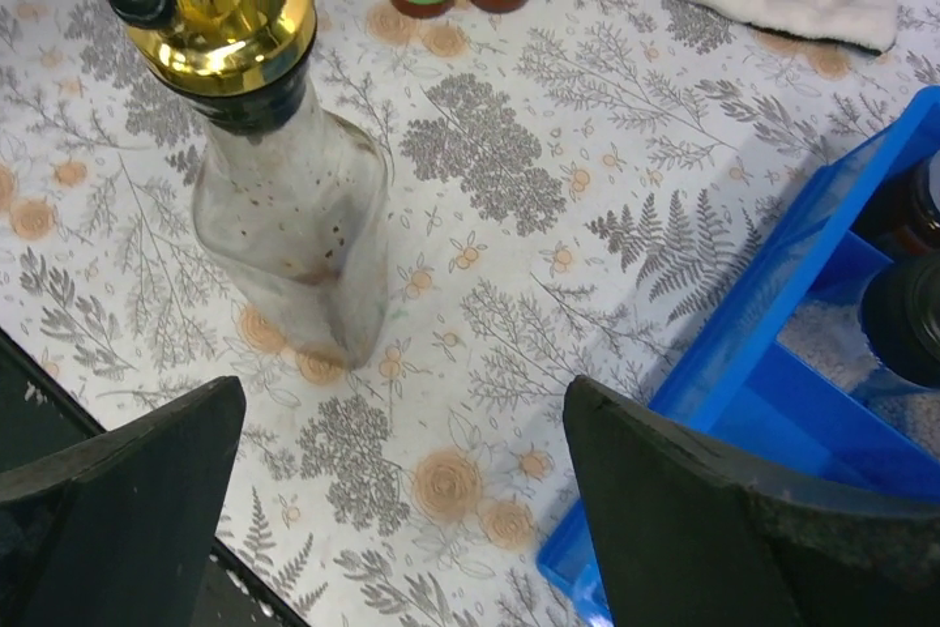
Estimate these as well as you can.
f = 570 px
- distance left right from fingers to the red-lidded jar at (904, 222)? I need it in cm.
- The sideways correction needed to align the end effector with the red-lidded jar at (904, 222) is 27.0 centimeters right.
- How far is the blue tray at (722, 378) from the end effector fingertips? I need it in cm.
- Distance from the fingertips to the blue tray: 19.0 centimeters.
- Along the approach direction, how far must the gripper still advance to reach the red-lidded jar at (904, 222)? I need it in cm.
- Moving straight along its axis, the tool tip reaches the level of the red-lidded jar at (904, 222) after 15.1 centimeters.
